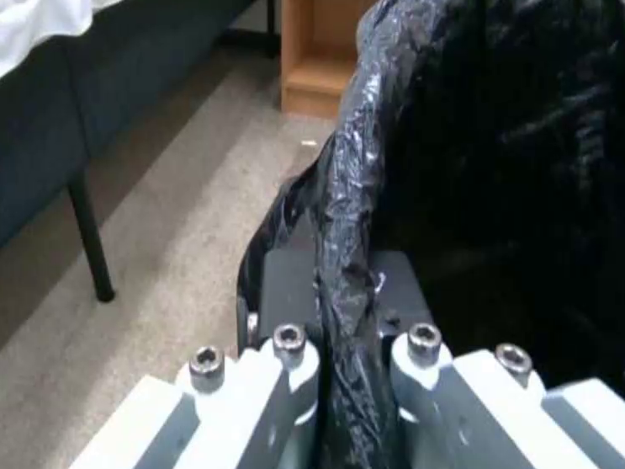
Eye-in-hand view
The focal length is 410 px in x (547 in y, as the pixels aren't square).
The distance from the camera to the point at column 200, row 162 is 0.921 m.
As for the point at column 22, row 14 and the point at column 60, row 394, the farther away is the point at column 60, row 394.
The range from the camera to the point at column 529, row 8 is 0.159 m.
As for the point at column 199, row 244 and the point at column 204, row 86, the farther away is the point at column 204, row 86.
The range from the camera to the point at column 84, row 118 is 0.508 m.
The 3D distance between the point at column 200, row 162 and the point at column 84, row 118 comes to 0.415 m.
